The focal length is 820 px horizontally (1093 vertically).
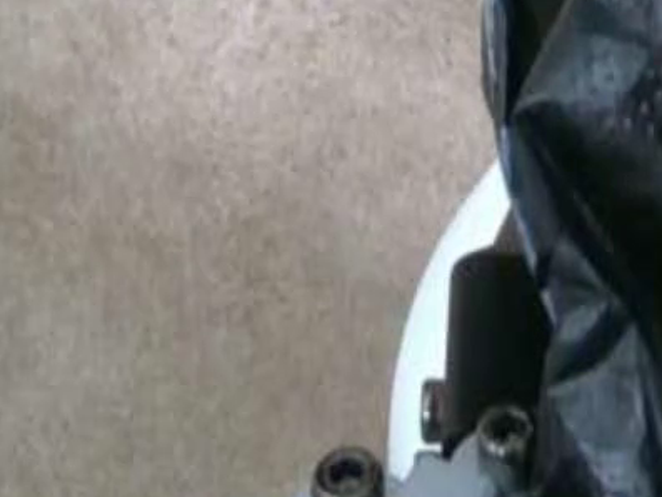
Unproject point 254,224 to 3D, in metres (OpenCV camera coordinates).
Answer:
(-0.043, -0.011, 0.505)

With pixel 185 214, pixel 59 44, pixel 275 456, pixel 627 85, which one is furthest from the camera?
pixel 59 44

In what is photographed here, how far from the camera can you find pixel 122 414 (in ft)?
1.510

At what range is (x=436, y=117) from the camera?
0.539 metres

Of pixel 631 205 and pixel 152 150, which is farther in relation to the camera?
pixel 152 150

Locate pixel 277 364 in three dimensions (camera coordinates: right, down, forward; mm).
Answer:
(-27, 49, 472)

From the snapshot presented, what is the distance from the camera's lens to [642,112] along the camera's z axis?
0.086 metres

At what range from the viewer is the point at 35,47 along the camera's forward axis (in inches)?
21.62

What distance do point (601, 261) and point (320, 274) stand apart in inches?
15.88

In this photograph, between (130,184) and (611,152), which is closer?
(611,152)

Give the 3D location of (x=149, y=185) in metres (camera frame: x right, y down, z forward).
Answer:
(-0.104, -0.028, 0.513)

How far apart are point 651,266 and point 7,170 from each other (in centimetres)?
48.0

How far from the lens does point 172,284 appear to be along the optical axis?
0.490 metres

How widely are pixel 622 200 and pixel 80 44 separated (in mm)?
506

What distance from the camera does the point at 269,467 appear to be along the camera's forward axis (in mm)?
449

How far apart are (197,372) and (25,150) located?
0.150 m

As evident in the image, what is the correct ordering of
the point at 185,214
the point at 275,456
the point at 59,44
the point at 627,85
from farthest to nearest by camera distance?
1. the point at 59,44
2. the point at 185,214
3. the point at 275,456
4. the point at 627,85

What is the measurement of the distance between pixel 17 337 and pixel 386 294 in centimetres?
19.9

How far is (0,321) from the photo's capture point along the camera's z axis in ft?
1.571

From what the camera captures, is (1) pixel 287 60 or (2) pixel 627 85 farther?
(1) pixel 287 60

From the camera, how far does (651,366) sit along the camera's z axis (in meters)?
0.088

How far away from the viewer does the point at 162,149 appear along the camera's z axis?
52.3 centimetres

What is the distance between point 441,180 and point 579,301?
43.3 cm
